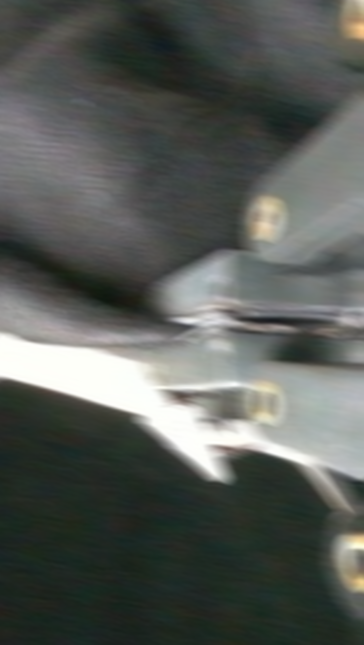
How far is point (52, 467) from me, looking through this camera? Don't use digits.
One thousand two hundred fifty-one millimetres.
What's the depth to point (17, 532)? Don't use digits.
One thousand one hundred eighteen millimetres.
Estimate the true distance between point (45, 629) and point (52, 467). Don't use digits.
Three hundred eighty-five millimetres.
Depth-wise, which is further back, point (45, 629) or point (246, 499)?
Point (246, 499).
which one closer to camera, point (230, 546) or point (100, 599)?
Point (100, 599).
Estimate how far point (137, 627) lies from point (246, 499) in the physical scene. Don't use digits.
Four hundred seventy-two millimetres.
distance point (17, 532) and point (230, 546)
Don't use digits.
Five hundred sixty millimetres.
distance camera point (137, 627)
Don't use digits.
One thousand eighty millimetres.
